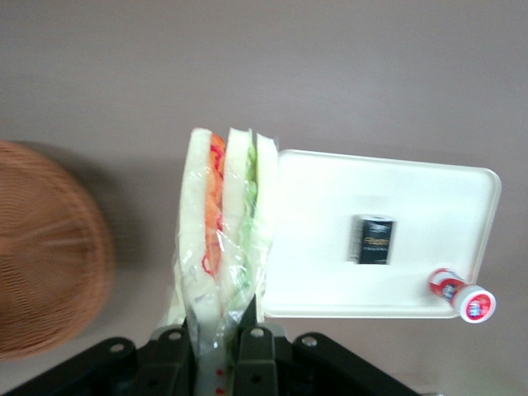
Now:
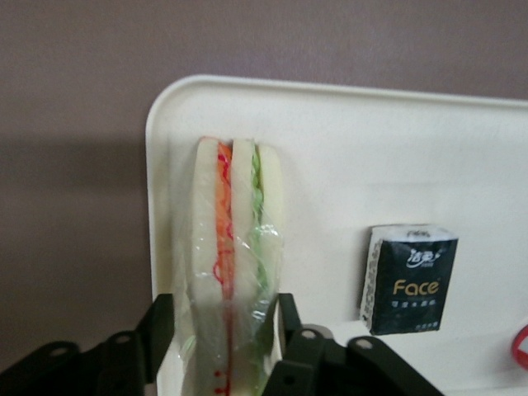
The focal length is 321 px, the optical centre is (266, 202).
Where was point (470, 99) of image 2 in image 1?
[401, 160]
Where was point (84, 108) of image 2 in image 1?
hidden
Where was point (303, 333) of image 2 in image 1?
on the gripper
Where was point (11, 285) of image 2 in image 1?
hidden
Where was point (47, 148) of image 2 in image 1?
hidden
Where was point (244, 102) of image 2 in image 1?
[306, 159]
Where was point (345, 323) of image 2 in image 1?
[344, 262]
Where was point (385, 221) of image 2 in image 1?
[364, 213]
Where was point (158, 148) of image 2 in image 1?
hidden
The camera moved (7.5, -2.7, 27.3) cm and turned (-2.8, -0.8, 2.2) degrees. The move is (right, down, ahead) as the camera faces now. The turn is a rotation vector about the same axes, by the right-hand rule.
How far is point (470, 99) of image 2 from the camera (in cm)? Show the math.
In image 1: (401, 160)
Lens distortion: small
With the camera's turn undone = (401, 160) rotated by (2.8, 0.8, -2.2) degrees = (405, 138)
Shift in x = 405 - 470 = -65 px
Pixels from centre = 405 - 266 = 139 px
Depth = (focal length * move right - pixels from centre * move ahead) / shift = (321 * 7.5 - 139 * 27.3) / (-65) = (2407.5 - 3794.7) / (-65) = -1387.2 / (-65) = 21.3 cm
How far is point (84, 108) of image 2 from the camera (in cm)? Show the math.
In image 1: hidden, so can't triangulate
Depth ≈ 18.6 cm
